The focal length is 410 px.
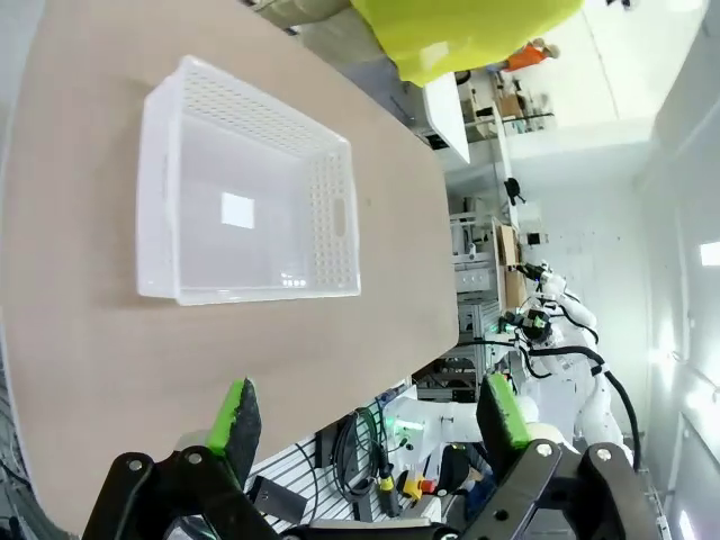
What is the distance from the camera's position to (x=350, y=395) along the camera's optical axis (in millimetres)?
620

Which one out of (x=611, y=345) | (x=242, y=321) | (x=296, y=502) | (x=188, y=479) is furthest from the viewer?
(x=611, y=345)

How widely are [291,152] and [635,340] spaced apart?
15.419 feet

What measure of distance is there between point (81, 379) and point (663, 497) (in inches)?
195.71

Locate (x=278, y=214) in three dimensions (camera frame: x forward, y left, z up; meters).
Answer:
(0.507, 0.103, 0.078)

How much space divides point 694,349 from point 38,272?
13.940 feet

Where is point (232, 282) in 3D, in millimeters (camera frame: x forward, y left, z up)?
(428, 138, -8)

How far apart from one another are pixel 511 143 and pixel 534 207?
83.8 cm

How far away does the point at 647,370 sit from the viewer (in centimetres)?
376.8

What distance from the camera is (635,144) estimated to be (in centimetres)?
329.3

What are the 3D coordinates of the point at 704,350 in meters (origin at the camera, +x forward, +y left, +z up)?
(2.614, -3.028, -0.654)

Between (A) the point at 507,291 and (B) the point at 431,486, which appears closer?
(B) the point at 431,486

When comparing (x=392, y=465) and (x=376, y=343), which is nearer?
(x=376, y=343)

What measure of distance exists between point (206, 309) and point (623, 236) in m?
4.687

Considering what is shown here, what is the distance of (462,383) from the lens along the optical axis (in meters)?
2.819

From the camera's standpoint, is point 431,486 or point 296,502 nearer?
point 296,502

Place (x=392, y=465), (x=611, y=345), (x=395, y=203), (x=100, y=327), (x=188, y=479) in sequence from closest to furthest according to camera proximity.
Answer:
(x=188, y=479)
(x=100, y=327)
(x=395, y=203)
(x=392, y=465)
(x=611, y=345)

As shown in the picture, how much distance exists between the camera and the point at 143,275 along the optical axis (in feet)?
1.052

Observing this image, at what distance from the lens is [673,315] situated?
324.5 centimetres

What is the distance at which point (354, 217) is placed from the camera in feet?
1.747

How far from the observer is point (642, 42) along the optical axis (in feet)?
9.894

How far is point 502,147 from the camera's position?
3.687m

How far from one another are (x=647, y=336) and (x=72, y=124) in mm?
5014
